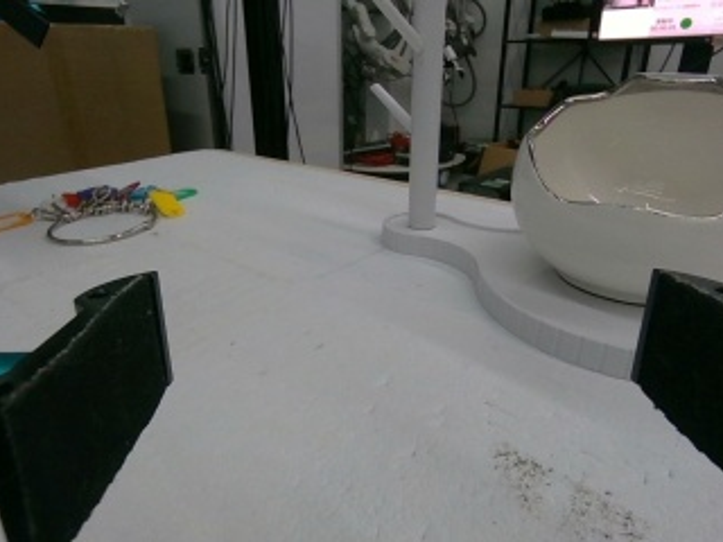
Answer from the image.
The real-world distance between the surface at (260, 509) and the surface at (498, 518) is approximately 7.3 cm.
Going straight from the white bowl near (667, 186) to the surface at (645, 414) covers 15.0 cm.
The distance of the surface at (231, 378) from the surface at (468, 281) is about 15.7 cm.
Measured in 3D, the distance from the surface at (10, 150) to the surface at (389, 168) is 193.0 cm.
